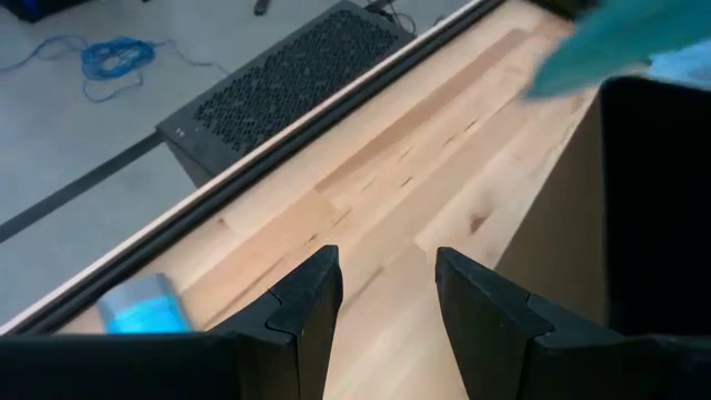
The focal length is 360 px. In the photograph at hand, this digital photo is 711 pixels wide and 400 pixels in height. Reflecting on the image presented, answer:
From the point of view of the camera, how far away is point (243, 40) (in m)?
1.798

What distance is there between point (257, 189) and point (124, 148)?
1.337m

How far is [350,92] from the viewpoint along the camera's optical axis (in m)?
0.508

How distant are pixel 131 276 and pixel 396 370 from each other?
0.960 feet

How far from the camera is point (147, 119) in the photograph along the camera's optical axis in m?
1.538

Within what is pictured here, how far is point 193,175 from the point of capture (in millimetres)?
773

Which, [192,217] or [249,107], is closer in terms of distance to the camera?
[192,217]

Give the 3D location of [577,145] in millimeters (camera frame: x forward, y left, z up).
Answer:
(227, -139, 37)

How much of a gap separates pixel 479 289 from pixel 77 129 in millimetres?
1902

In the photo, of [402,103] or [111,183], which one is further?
[111,183]

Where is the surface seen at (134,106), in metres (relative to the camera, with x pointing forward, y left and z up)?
(1.571, 0.984, 0.428)

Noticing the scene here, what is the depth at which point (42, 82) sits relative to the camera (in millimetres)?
1627

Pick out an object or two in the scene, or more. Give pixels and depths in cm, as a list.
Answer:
- bin [656,200]: 26.8 cm

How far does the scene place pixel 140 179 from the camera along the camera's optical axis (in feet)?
4.572

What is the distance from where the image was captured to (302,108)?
77.3 centimetres

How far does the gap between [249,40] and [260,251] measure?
1706 millimetres

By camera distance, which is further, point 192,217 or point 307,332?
point 192,217

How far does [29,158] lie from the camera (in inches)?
56.35
